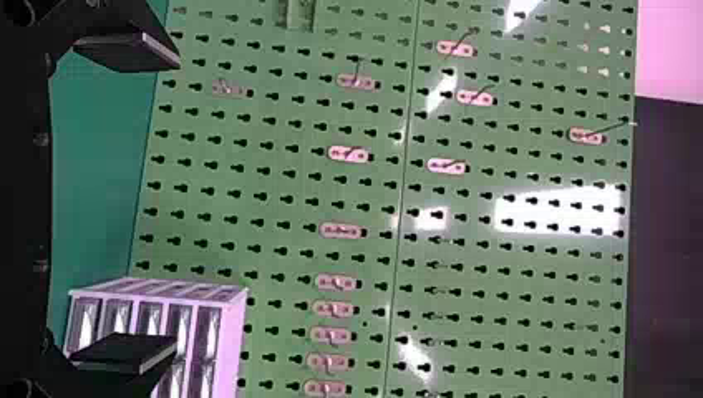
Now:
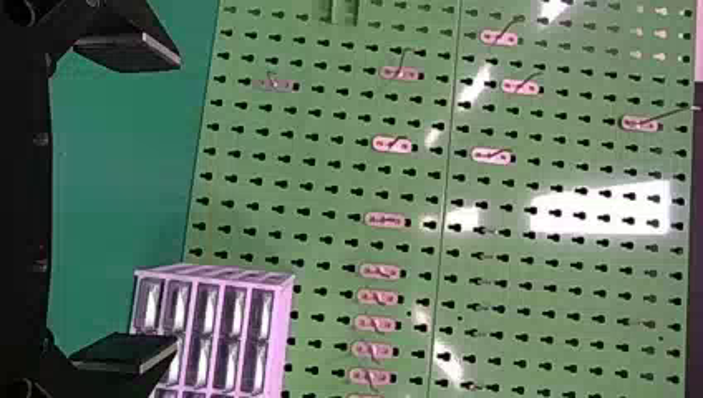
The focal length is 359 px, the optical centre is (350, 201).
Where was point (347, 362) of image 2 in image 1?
[302, 375]
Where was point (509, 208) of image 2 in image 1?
[464, 217]
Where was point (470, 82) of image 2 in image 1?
[426, 92]
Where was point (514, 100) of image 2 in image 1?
[469, 111]
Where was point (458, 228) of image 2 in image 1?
[414, 237]
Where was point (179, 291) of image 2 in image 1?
[118, 311]
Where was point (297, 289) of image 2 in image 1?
[251, 302]
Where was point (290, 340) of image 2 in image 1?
[244, 354]
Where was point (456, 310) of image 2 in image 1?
[412, 320]
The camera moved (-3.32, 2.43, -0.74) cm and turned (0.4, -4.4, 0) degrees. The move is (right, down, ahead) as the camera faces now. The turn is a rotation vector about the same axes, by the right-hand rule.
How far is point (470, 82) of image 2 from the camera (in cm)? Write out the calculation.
Match in image 1: (426, 92)
Lens distortion: small
Corrected for the turn = (426, 92) rotated by (-0.4, 4.4, 0) degrees = (455, 93)
Disparity in x = 455 - 470 = -15 px
Pixels from centre = 455 - 350 = 105 px
Depth = (focal length × move right - pixels from centre × move ahead) / disparity = (359 × (-3.32) - 105 × (-0.74)) / (-15) = (-1191.88 - (-77.7)) / (-15) = -1114.18 / (-15) = 74.3 cm
